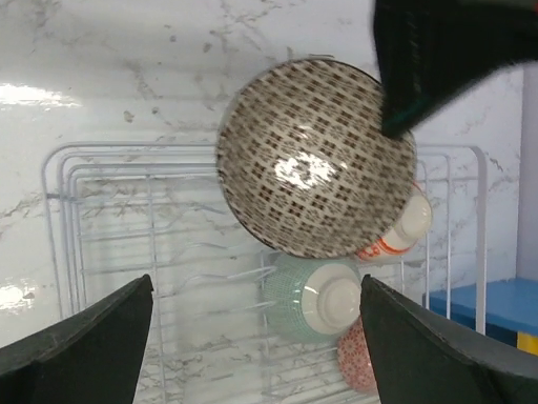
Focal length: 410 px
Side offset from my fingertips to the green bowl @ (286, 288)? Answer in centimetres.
Centering the tool tip on the green bowl @ (286, 288) calls for a sideways translation of 2.8 centimetres right.
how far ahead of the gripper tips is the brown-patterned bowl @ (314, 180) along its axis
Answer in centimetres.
Counting only the direction the gripper points, the brown-patterned bowl @ (314, 180) is ahead of the jaw tips by 8.1 centimetres.
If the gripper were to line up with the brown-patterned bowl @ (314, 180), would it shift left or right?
In the photo, the brown-patterned bowl @ (314, 180) is found to the right of the gripper.
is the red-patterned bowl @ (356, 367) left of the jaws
No
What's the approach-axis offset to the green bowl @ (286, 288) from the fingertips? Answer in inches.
Ignoring sideways offset, the green bowl @ (286, 288) is ahead of the fingertips along the gripper's axis by 5.3 inches.
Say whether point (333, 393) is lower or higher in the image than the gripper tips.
In the image, point (333, 393) appears lower than the gripper tips.
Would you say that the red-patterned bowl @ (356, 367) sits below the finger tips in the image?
Yes.
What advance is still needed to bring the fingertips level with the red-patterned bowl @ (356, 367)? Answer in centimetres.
Moving straight along its axis, the tool tip reaches the level of the red-patterned bowl @ (356, 367) after 9.5 centimetres.
